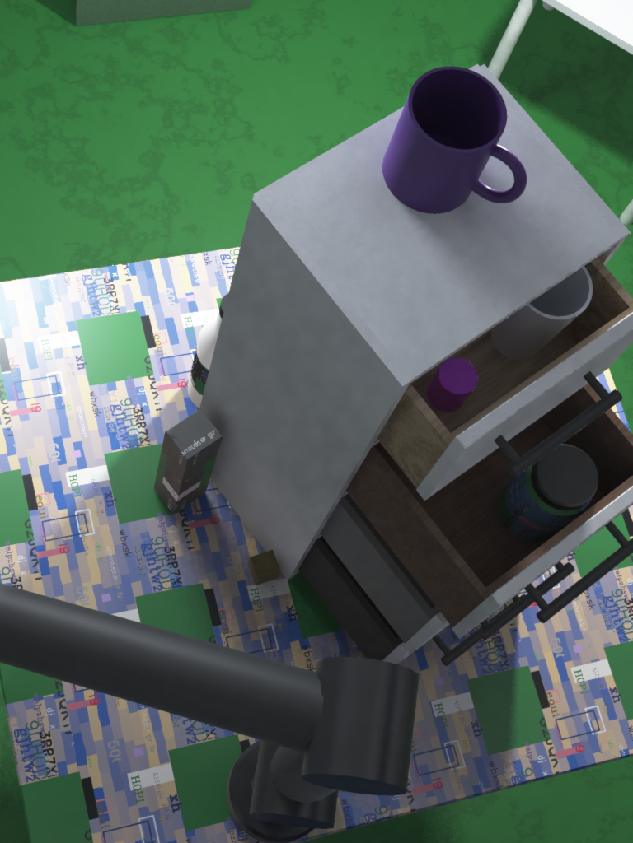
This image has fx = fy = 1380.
Prompt: What's the 3D distance the mug near x=452, y=123 to the block near x=264, y=567? No need to be exact.
Response: Approximately 0.6m

Prompt: Which is closer: the mug near x=452, y=123, pixel x=97, y=11?
Response: The mug near x=452, y=123

Prompt: distance camera the box near x=187, y=460
No need to be exact.
Response: Approximately 1.4m

Prompt: In this photo, does pixel x=247, y=815 lie less than 3.3m from the point the shot was taken from?
Response: Yes

